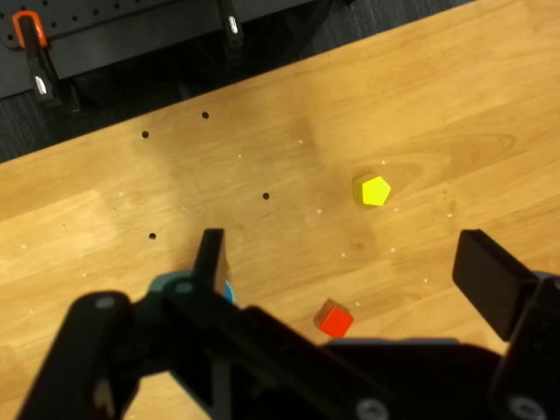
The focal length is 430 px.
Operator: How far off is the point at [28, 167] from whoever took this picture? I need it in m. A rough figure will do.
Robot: The depth is 0.53 m.
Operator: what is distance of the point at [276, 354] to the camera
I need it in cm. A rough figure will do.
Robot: 8 cm, roughly.
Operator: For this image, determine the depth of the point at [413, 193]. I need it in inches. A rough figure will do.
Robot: It's 24 in away.
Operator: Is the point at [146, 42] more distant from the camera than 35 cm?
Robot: yes
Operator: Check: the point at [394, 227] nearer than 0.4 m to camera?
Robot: no
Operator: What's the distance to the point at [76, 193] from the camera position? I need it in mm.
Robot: About 541 mm from the camera.
